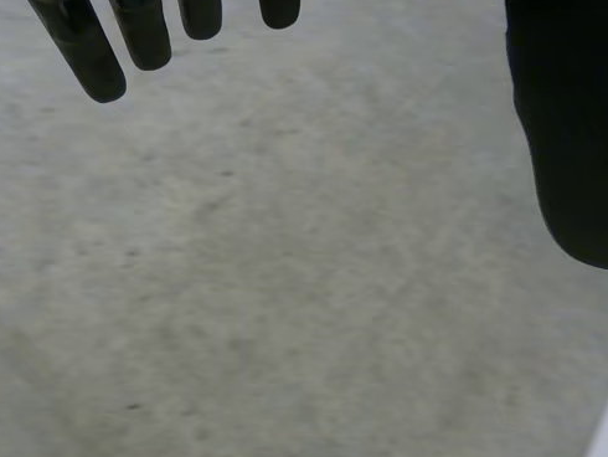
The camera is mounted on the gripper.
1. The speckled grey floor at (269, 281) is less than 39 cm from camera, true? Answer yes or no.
no
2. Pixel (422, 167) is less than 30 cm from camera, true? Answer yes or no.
no
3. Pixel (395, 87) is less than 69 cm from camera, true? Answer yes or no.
no
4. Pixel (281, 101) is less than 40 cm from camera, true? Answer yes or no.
no
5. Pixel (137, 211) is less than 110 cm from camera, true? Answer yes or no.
yes
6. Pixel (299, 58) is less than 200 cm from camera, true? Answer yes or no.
yes
